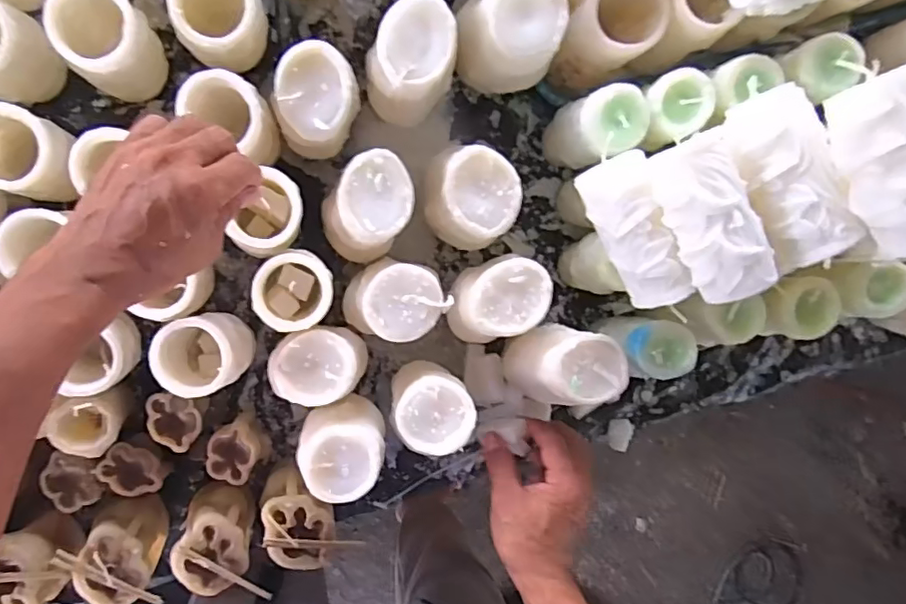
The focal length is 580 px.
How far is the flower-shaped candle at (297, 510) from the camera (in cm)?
51.9
